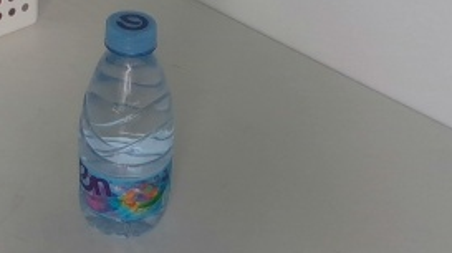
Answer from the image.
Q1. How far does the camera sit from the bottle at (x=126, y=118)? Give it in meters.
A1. about 0.458 meters

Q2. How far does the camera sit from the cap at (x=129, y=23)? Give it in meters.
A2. about 0.439 meters

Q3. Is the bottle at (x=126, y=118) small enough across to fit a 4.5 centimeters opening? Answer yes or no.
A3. no

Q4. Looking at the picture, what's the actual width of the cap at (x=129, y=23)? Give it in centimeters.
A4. about 2.9 centimeters

